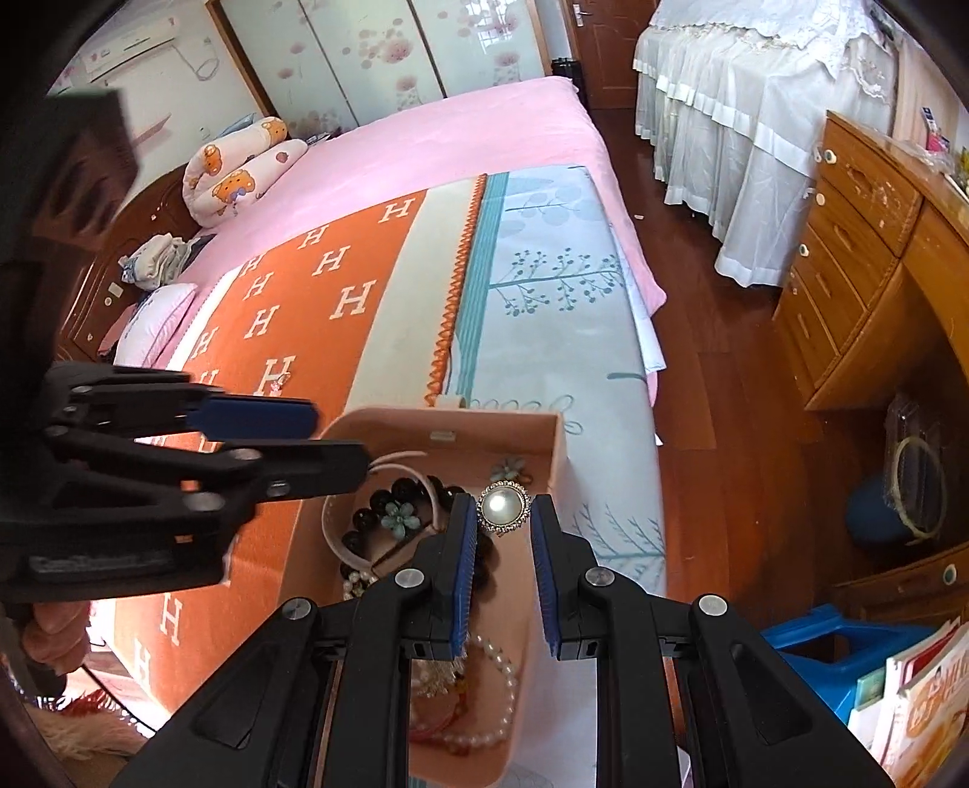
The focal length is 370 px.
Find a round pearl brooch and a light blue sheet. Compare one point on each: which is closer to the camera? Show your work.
Round pearl brooch: at (503, 508), depth ~ 12.3 cm
Light blue sheet: at (545, 291), depth ~ 28.2 cm
Comparison: 12.3 < 28.2
Answer: round pearl brooch
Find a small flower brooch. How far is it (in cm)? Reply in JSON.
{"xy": [509, 470], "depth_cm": 20.6}
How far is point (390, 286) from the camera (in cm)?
33.2
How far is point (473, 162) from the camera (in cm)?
75.8
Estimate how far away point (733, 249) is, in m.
0.92
